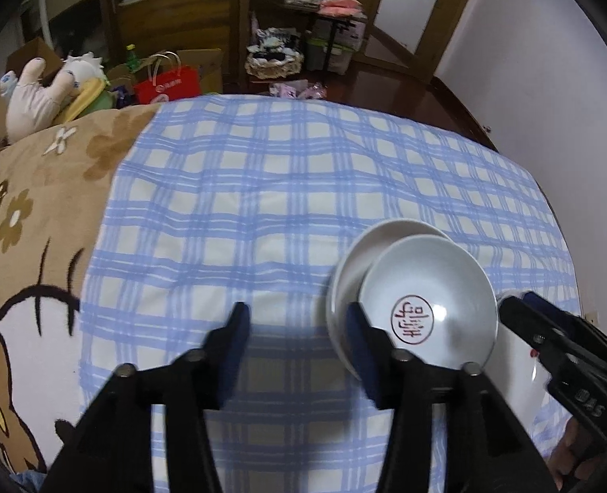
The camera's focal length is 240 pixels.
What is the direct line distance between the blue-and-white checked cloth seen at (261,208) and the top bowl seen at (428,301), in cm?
That's roughly 17.8 centimeters.
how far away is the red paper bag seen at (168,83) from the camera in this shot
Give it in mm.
Estimated at 604 millimeters.
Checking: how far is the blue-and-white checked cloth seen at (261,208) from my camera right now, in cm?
I'd estimate 24.2 centimeters.
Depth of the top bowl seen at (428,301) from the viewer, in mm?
It's about 179 millimeters away.
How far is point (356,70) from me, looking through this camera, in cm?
Estimated at 137.8 centimeters.
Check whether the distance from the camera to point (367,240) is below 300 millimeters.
Yes
